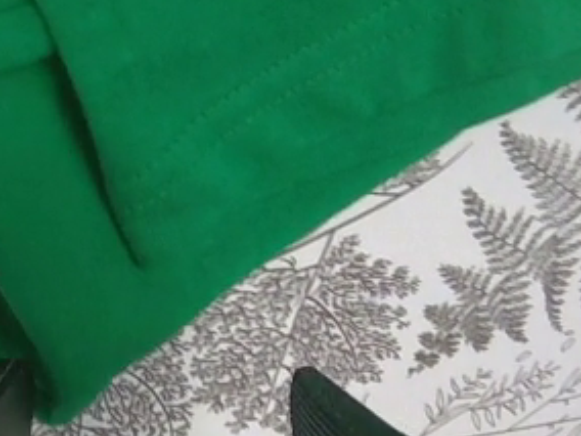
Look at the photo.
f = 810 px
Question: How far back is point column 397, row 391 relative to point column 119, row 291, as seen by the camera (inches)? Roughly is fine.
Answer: About 3 inches

